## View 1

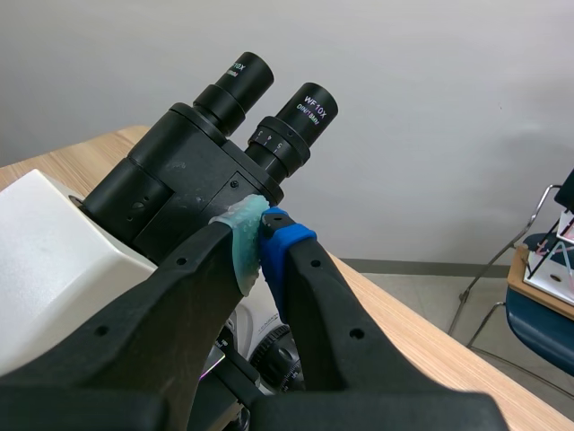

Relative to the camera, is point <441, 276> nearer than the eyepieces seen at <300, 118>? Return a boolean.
False
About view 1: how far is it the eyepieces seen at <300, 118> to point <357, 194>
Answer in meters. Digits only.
1.11
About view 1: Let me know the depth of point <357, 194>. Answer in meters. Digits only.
1.29
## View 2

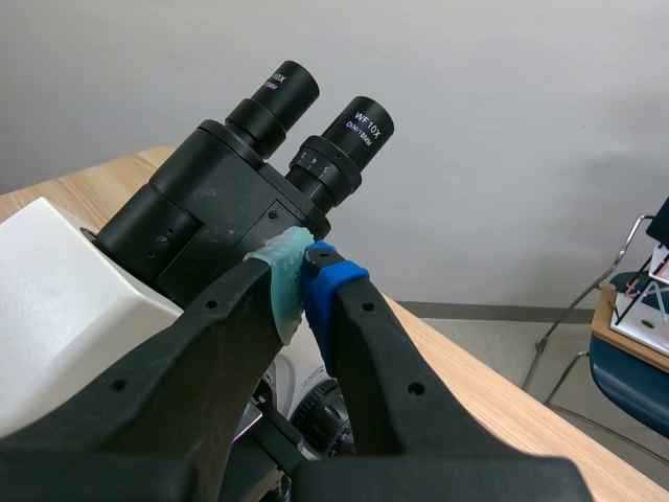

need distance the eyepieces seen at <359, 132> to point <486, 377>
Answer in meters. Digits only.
0.42
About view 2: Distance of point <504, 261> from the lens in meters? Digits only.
1.35
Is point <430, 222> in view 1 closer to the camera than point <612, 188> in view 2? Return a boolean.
False
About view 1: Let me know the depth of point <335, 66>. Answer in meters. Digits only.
0.99
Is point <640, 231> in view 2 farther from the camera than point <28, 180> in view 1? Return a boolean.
True
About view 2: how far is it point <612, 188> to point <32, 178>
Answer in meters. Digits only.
1.72
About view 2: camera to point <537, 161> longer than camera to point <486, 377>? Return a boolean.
True
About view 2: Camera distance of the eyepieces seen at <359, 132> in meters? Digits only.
0.20
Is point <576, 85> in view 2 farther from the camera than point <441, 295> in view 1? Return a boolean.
False
